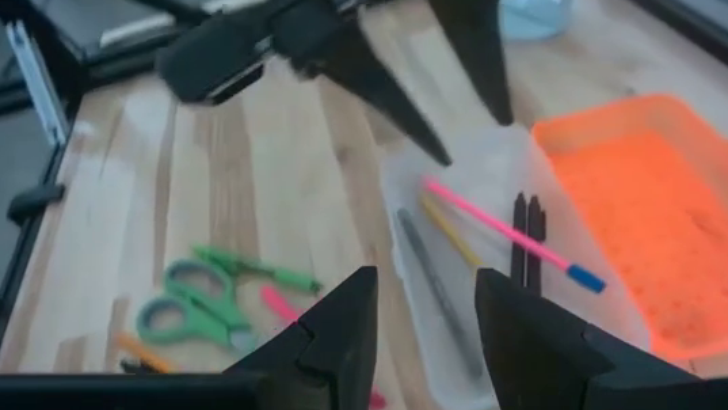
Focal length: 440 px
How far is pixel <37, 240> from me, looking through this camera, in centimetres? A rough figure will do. 46 centimetres.
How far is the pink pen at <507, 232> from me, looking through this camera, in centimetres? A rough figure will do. 33 centimetres.
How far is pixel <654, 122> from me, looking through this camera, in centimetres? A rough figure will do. 38 centimetres.
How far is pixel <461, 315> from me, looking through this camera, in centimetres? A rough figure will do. 31 centimetres.
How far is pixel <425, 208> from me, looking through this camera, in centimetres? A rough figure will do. 38 centimetres.
